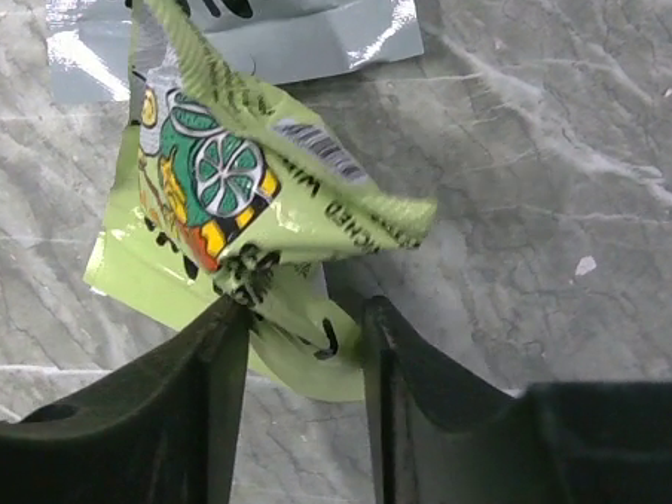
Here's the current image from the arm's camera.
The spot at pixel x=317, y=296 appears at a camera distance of 12.9 centimeters.
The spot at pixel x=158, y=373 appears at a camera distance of 9.0 centimeters.
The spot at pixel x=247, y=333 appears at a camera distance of 14.2 centimeters.
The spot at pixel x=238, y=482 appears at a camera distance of 17.2 centimeters.
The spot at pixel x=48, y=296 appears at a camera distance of 17.2 centimeters.
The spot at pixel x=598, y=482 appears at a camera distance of 3.7 centimeters.
